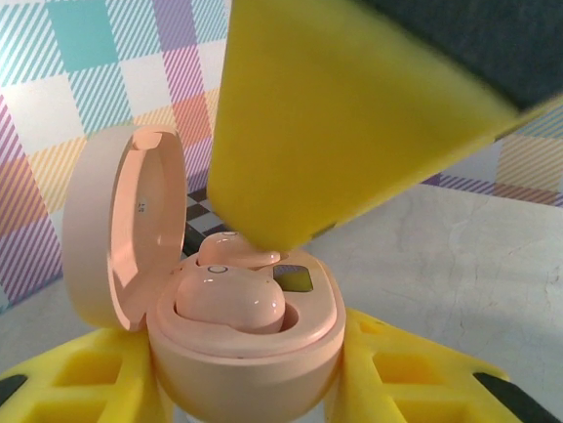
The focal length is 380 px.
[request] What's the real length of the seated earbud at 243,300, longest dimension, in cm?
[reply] approximately 2.0 cm
